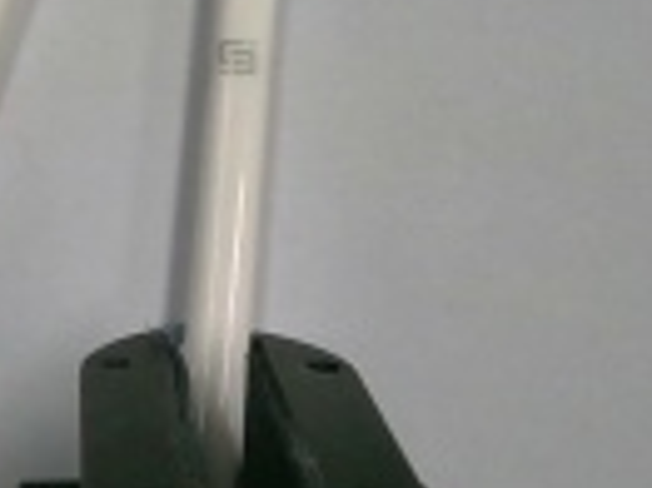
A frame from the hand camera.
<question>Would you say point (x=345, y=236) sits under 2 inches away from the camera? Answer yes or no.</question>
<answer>no</answer>
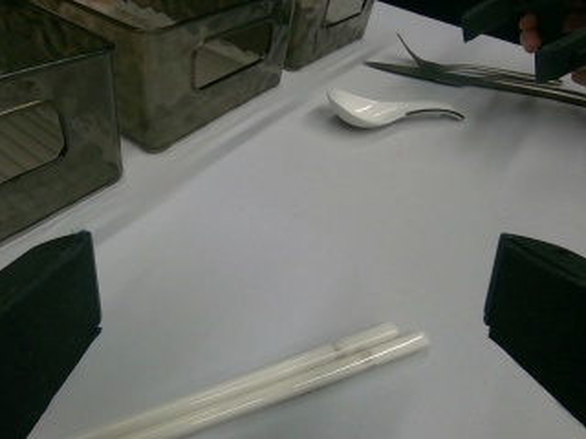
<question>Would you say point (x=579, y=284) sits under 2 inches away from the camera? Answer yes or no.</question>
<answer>no</answer>
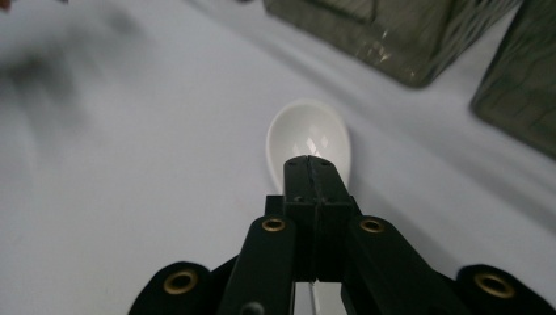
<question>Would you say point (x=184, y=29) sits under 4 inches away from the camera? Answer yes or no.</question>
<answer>no</answer>
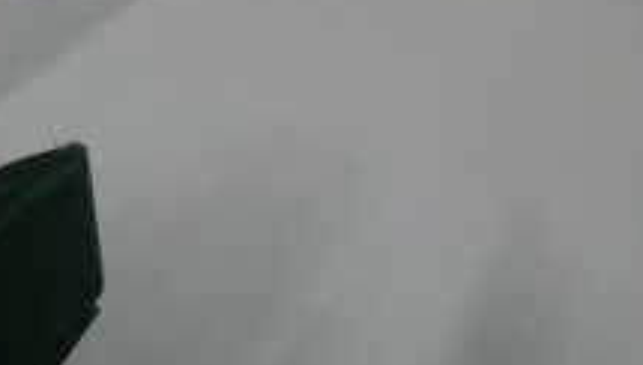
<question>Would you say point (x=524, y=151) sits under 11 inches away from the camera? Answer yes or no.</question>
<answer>yes</answer>
